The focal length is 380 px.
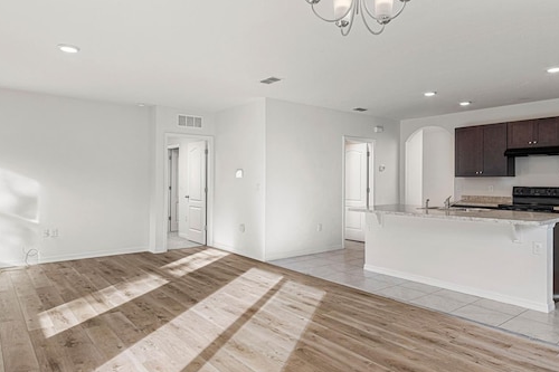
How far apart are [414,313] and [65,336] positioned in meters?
3.13

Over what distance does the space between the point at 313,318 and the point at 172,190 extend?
6.67 metres

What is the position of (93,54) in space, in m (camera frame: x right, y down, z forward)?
(-1.89, -1.35, 3.97)

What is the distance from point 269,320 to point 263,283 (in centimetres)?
124

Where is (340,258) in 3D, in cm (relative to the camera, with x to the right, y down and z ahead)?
(100, 118, 625)

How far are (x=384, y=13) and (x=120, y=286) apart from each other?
4.29 meters

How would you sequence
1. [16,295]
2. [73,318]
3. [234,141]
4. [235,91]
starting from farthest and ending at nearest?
[234,141] > [235,91] > [16,295] > [73,318]

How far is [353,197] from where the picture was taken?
26.3 feet

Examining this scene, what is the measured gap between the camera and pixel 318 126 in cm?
663

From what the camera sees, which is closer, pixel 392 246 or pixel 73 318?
pixel 73 318

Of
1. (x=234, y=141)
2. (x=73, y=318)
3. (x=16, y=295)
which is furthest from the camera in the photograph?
(x=234, y=141)

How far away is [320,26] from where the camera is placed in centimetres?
314

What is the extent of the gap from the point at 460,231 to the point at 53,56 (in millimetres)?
4840

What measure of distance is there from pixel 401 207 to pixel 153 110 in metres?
4.48

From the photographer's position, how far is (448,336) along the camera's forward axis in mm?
3198

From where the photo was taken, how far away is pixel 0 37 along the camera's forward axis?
3554mm

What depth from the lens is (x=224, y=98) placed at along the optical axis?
6055mm

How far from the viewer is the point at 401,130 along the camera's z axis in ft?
26.4

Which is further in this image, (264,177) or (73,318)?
(264,177)

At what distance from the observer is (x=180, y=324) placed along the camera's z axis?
11.7ft

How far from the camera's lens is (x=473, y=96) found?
5.67 meters

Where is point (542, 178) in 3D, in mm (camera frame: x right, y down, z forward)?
(4226, -127, 5980)
